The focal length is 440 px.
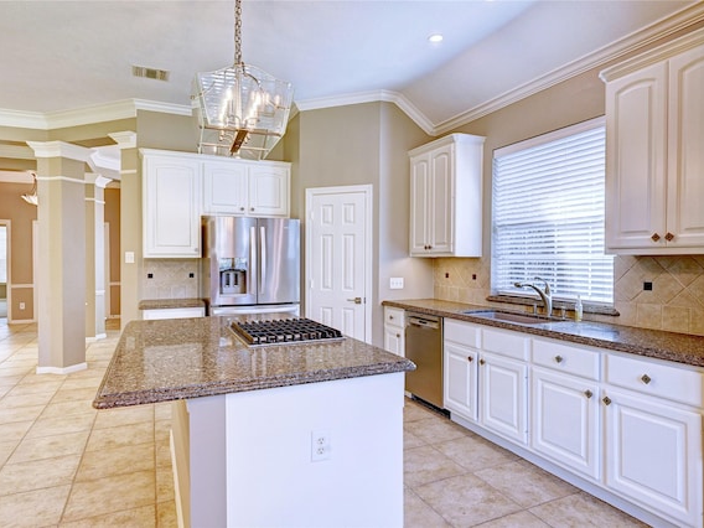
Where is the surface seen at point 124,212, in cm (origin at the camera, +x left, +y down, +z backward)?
(245, -55, -475)

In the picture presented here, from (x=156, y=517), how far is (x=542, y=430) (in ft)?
7.48

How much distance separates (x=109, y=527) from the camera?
89.2 inches

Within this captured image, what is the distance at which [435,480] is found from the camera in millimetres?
2709

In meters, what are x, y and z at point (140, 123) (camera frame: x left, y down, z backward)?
(2.23, -1.48, -4.65)

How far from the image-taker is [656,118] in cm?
238

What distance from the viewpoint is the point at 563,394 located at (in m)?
2.58

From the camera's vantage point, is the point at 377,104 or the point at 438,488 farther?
the point at 377,104

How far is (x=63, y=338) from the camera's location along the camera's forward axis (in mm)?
5201

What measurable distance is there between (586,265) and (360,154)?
2409 millimetres

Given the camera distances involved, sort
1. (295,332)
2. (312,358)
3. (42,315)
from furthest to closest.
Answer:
(42,315) > (295,332) > (312,358)

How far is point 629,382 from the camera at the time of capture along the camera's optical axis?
223 cm

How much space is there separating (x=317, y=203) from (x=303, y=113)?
975mm

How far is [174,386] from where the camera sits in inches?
57.2

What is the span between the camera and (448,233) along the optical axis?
404cm

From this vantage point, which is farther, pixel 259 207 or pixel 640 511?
pixel 259 207

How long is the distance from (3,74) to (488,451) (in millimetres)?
5168

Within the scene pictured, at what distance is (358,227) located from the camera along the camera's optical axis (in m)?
4.52

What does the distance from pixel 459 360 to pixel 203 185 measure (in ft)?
9.81

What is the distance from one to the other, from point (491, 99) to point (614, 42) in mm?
1123

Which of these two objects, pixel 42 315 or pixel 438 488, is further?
pixel 42 315

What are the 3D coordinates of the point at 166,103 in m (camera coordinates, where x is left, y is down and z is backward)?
(1.94, -1.68, -4.62)

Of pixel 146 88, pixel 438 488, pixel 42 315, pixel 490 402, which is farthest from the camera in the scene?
pixel 42 315
